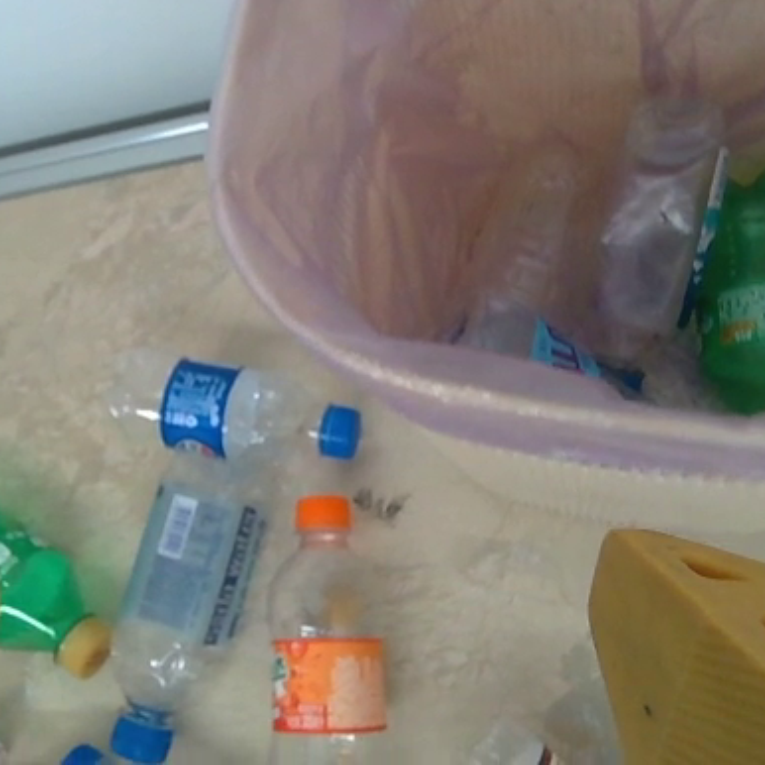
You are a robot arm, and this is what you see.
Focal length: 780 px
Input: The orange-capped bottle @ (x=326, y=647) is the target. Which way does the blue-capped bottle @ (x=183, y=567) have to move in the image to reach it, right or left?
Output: Right
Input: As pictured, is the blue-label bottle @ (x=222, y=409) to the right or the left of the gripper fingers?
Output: Left
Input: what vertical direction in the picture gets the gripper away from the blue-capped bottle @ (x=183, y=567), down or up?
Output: Up
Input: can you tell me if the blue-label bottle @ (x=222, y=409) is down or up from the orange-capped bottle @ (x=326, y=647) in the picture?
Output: Up
